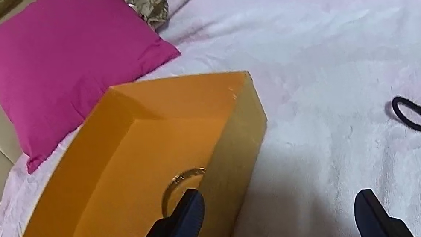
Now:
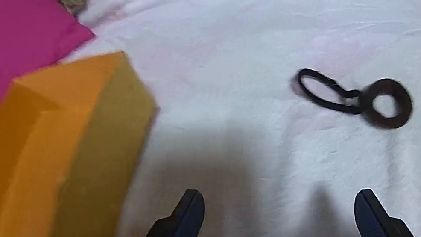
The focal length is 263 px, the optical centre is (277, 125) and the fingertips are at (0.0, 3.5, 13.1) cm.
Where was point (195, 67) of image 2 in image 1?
[295, 89]
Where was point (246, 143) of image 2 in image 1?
[350, 158]
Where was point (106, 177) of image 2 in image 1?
[230, 182]
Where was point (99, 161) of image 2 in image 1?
[227, 168]
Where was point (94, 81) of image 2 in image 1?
[207, 96]
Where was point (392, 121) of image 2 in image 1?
out of view
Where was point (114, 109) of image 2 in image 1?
[239, 122]
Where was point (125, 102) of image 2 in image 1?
[247, 116]
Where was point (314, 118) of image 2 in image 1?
[407, 138]
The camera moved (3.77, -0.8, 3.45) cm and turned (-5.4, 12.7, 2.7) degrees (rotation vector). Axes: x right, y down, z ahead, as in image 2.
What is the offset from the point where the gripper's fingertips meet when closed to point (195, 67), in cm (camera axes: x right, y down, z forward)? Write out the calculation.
In image 1: (295, 89)
Lens distortion: too large to triangulate
Estimated depth ~ 26.1 cm
Right of the camera ~ -8.6 cm
Down from the camera ~ -6.0 cm
From the fingertips = (right, down, depth) - fingertips = (-8.6, -6.0, 26.1) - (0.0, 3.5, 13.1) = (-8.6, -9.5, 13.0) cm
Would the fingertips close on that exact spot? no
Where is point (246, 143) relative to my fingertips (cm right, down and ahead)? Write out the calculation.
In image 1: (350, 158)
Lens distortion: too large to triangulate
Estimated depth ~ 19.3 cm
Right of the camera = (x - centre x) * depth / focal length = (246 - 277) * 19.3 / 263 = -2.3 cm
Down from the camera = (y - centre y) * depth / focal length = (143 - 125) * 19.3 / 263 = 1.3 cm
From the fingertips = (right, down, depth) - fingertips = (-2.3, 1.3, 19.3) - (0.0, 3.5, 13.1) = (-2.3, -2.2, 6.2) cm
Would the fingertips close on that exact spot? no
